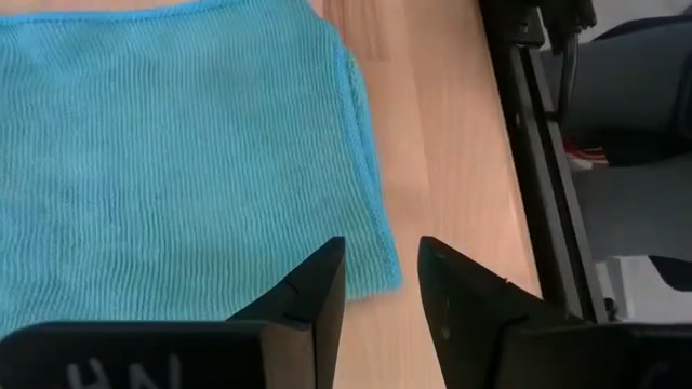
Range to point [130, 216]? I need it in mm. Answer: 146 millimetres
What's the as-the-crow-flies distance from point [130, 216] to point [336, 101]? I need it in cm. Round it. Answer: 10 centimetres
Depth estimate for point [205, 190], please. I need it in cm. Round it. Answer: 15 centimetres
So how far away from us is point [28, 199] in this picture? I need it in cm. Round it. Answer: 14 centimetres
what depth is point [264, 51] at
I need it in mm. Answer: 179 millimetres
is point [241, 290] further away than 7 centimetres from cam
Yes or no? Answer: Yes
